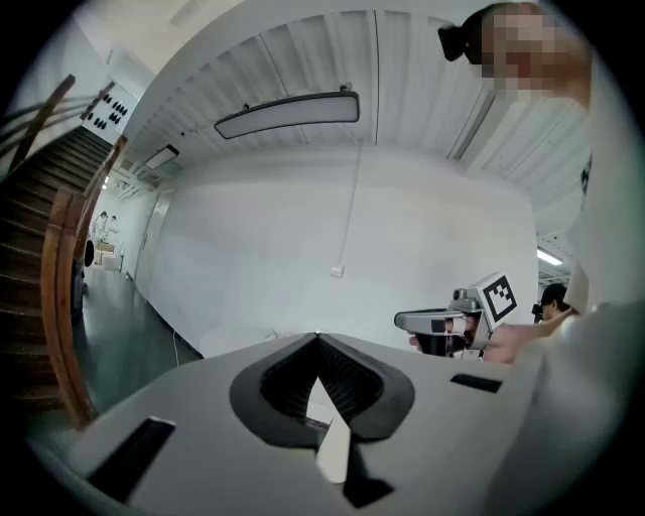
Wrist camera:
the spot at pixel (222, 192) distance from lens: 163 centimeters.
camera depth of the spot at pixel (450, 256): 96 centimeters.
distance from camera to the spot at pixel (225, 261): 140 centimeters.
the spot at pixel (387, 129) distance from the spot at pixel (225, 261): 202 centimeters.
viewer distance to the spot at pixel (199, 213): 168 centimeters.
the spot at pixel (454, 253) distance to camera: 96 centimeters.
the spot at pixel (387, 129) camera depth: 109 centimeters.
the spot at pixel (337, 237) z distance from camera: 118 centimeters.
